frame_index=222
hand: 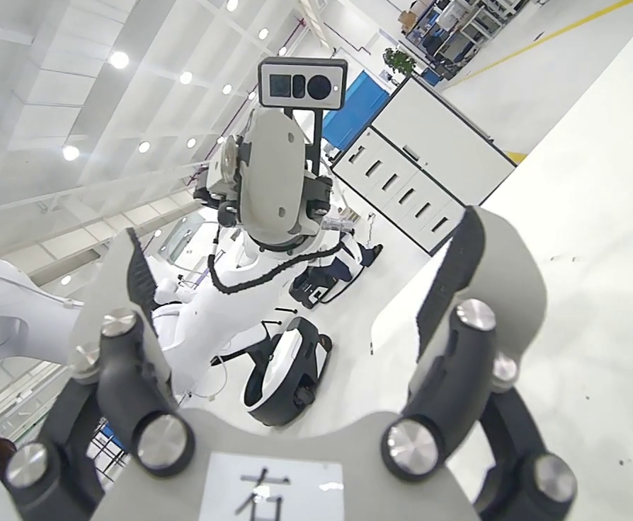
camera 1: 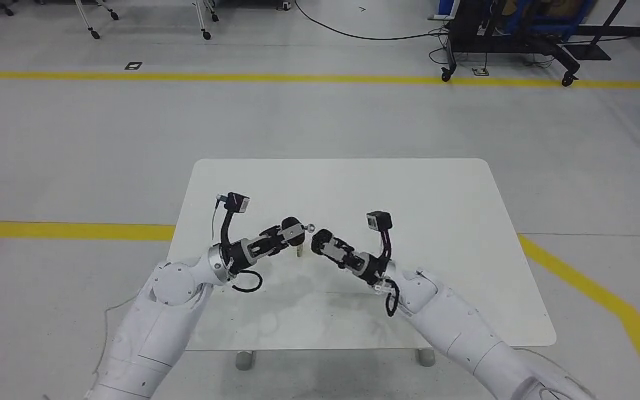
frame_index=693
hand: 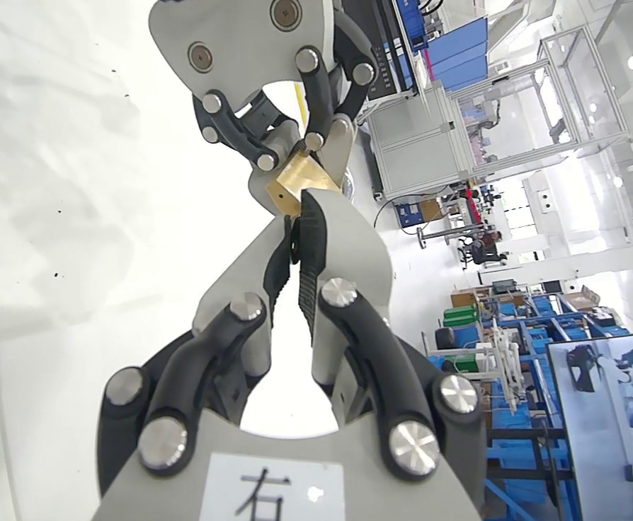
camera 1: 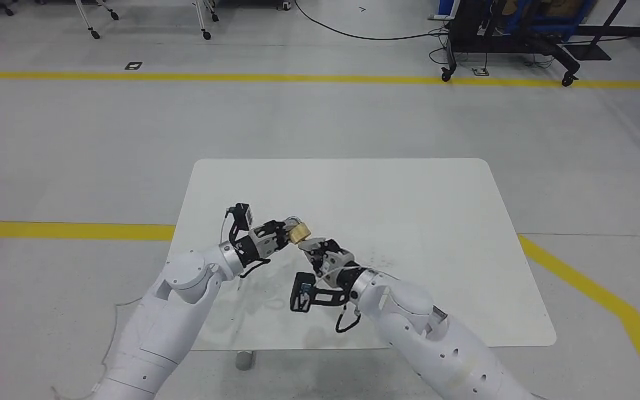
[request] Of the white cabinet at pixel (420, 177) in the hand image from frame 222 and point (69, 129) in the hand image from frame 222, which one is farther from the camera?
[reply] point (69, 129) in the hand image from frame 222
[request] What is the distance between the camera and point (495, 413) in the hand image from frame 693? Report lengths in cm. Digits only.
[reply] 305
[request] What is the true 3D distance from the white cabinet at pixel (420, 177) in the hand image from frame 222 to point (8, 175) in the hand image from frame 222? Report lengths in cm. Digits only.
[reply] 431
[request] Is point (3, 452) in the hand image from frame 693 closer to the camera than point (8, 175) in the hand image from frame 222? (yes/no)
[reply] Yes
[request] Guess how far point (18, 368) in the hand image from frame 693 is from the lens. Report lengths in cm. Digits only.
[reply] 18
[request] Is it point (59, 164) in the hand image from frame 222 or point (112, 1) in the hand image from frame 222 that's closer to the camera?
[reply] point (112, 1) in the hand image from frame 222
